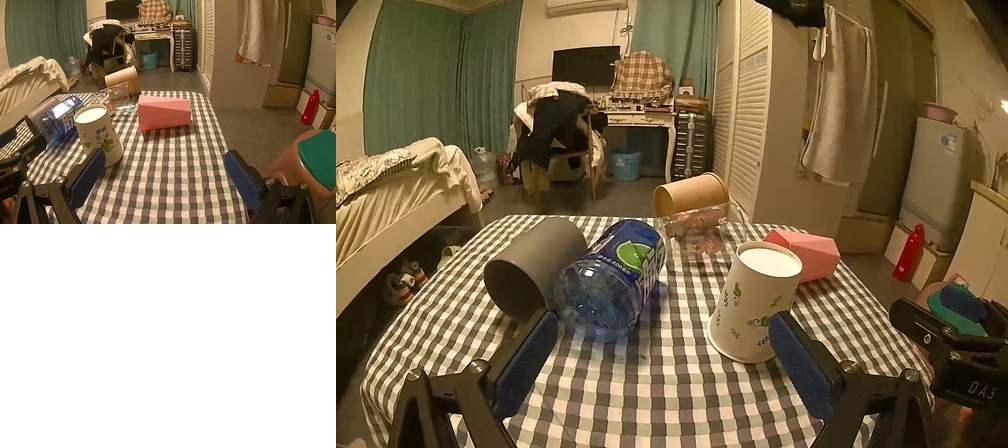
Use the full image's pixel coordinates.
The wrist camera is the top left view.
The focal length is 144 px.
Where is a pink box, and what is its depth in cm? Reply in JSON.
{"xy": [164, 112], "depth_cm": 25.8}
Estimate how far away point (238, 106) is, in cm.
131.1
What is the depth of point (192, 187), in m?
0.17
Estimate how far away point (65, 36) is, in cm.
256.6
